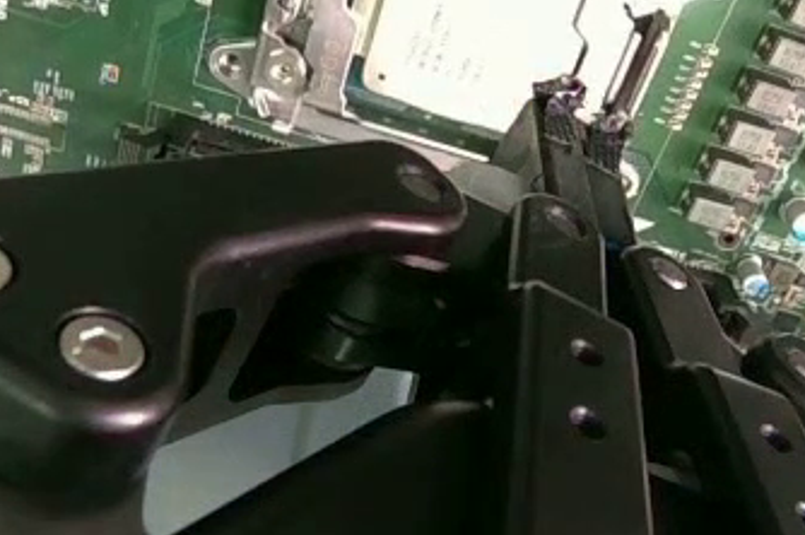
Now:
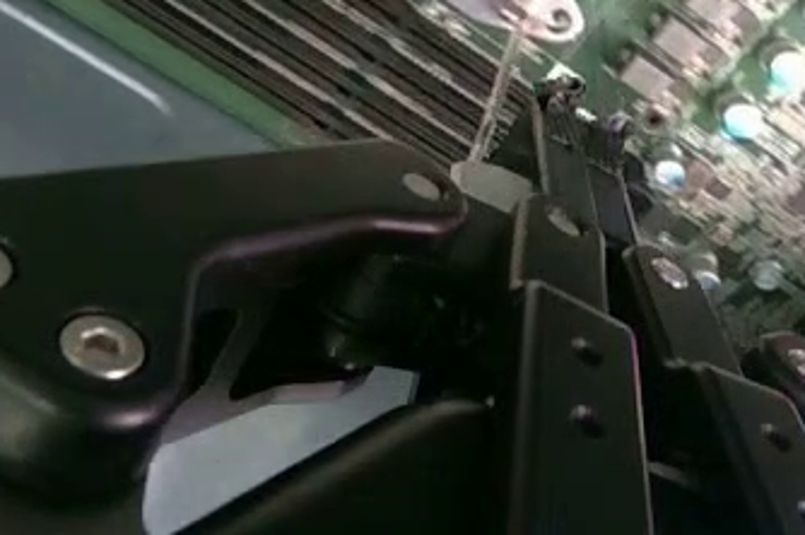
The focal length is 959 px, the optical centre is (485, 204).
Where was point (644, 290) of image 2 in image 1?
on the gripper
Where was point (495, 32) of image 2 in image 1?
hidden
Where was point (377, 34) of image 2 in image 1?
hidden
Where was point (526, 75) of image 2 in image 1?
hidden
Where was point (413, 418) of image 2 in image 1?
on the gripper
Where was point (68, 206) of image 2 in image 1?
on the gripper
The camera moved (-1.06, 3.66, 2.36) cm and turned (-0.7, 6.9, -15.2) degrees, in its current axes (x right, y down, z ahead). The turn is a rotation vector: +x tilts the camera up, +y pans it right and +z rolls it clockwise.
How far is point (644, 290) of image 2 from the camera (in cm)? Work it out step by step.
In image 1: it moves with the camera, so can't triangulate
Depth ≈ 12.1 cm
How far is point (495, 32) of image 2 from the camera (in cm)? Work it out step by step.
In image 1: hidden, so can't triangulate
Depth ≈ 20.9 cm
